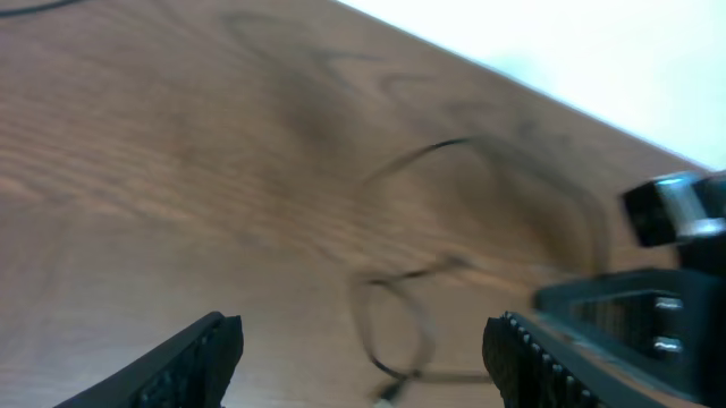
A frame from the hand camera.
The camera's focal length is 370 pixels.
The estimated depth of the surface at column 324, row 332 from the camera is 377 mm.
The camera depth at the surface at column 650, row 300 is 196 mm.
The z-distance from the camera to the surface at column 404, row 209 is 454 mm.
The surface at column 523, row 62 has a depth from the camera of 562 mm.
Measured from the camera, the closer of the surface at column 225, row 32 and the surface at column 669, row 220 is the surface at column 669, row 220.
The camera depth at the surface at column 35, row 206 is 308 mm.
